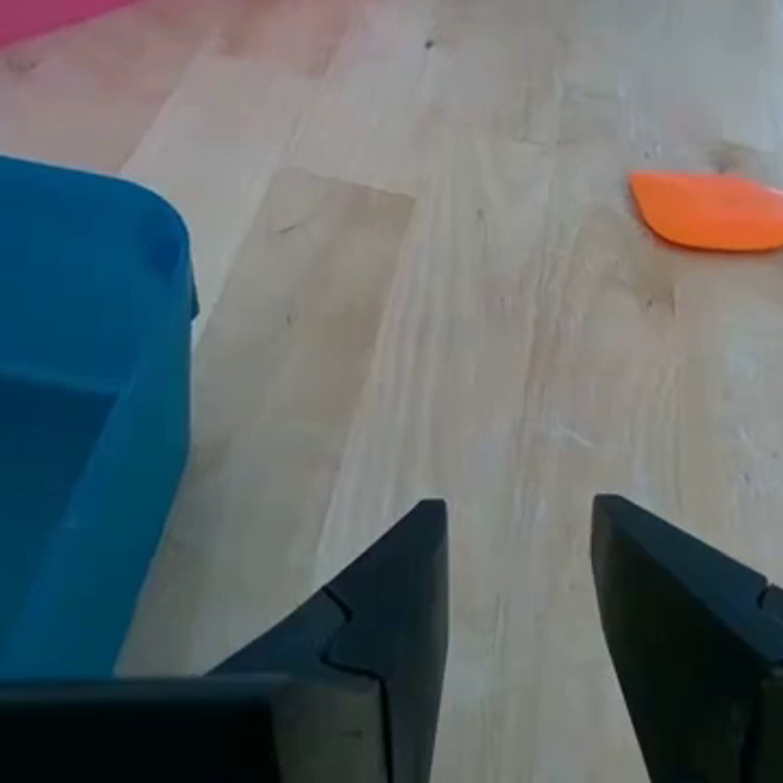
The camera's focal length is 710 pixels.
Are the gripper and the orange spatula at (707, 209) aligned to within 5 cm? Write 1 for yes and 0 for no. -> 0
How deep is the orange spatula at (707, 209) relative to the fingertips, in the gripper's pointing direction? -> about 7 in
